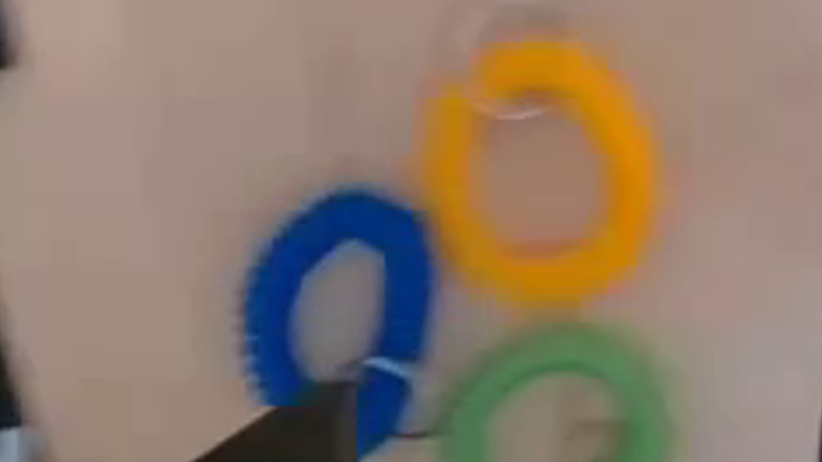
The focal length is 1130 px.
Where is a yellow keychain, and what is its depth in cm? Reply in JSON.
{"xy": [543, 278], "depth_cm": 23.7}
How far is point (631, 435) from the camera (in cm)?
23.9
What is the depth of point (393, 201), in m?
0.235
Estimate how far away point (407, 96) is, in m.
0.234
